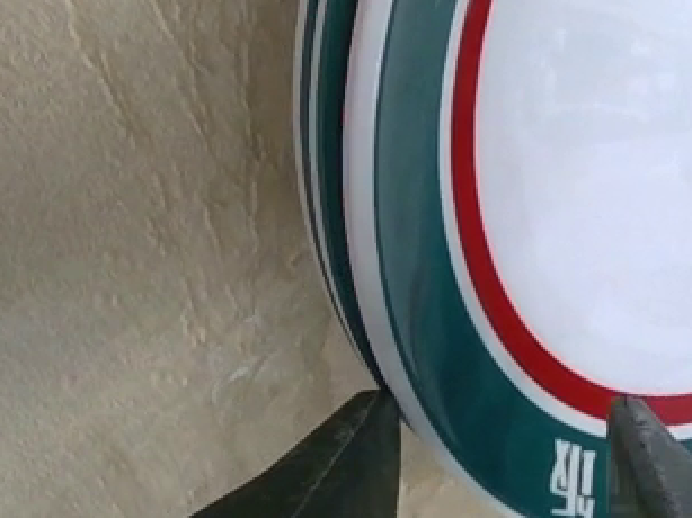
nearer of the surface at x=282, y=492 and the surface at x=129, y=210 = the surface at x=282, y=492
